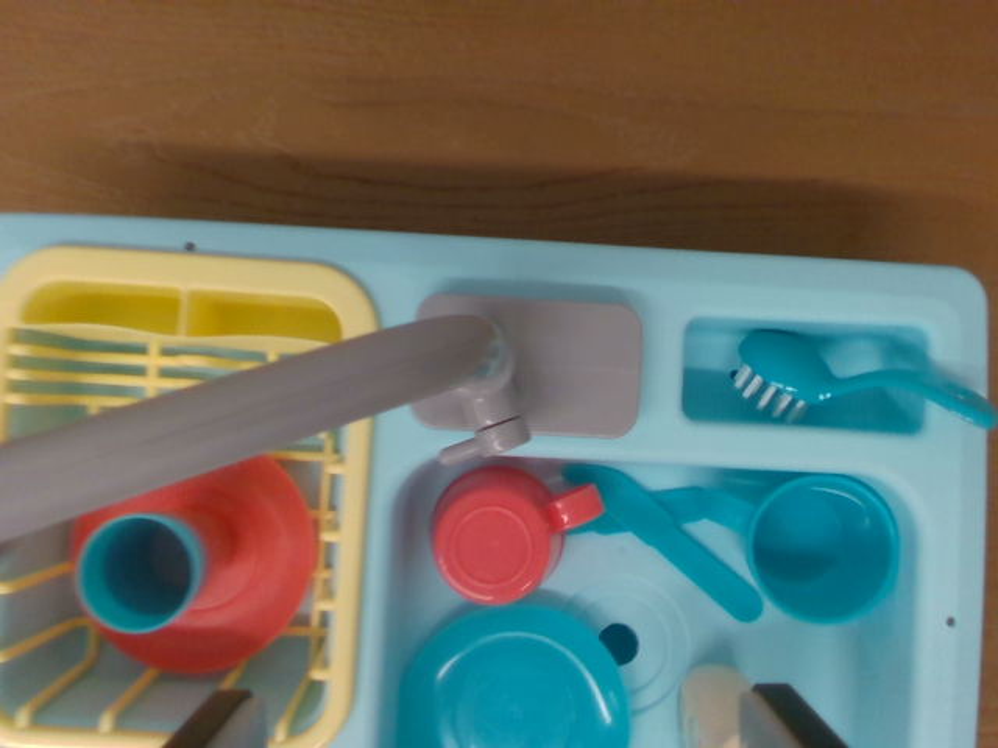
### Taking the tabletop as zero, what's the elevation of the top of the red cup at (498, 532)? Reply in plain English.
Measured up from the tabletop, the highest point of the red cup at (498, 532) is at 8.7 centimetres.

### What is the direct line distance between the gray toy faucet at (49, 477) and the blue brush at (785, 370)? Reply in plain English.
In the real scene, the gray toy faucet at (49, 477) and the blue brush at (785, 370) are separated by 27.6 centimetres, point to point.

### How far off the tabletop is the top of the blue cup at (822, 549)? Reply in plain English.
Measured up from the tabletop, the highest point of the blue cup at (822, 549) is at 8.5 centimetres.

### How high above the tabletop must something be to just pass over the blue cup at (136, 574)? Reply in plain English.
Measured up from the tabletop, the highest point of the blue cup at (136, 574) is at 12.6 centimetres.

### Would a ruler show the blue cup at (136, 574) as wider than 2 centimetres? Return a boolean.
True

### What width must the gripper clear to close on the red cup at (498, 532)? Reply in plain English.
For the red cup at (498, 532), the width is 5.4 centimetres.

